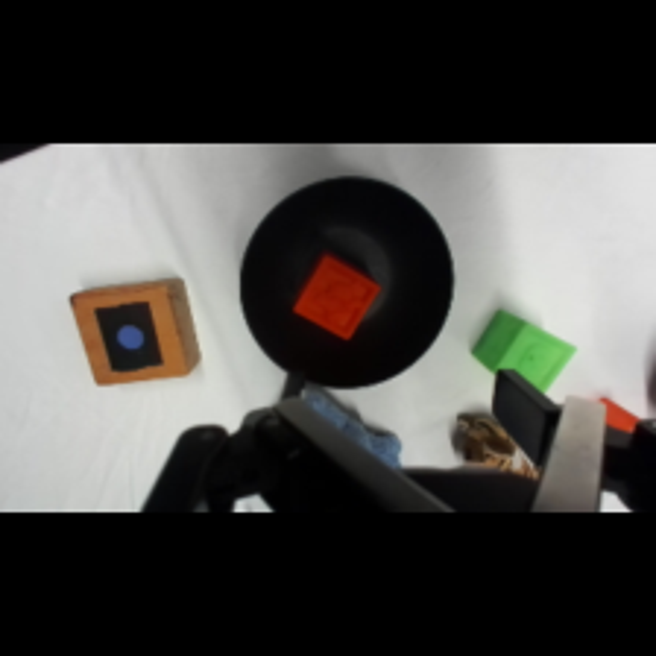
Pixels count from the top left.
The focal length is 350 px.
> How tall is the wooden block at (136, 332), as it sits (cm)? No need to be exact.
4 centimetres
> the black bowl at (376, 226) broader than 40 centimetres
No
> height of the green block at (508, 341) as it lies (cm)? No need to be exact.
5 centimetres
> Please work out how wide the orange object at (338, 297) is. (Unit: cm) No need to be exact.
5 centimetres
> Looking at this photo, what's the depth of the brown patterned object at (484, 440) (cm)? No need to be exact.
35 centimetres
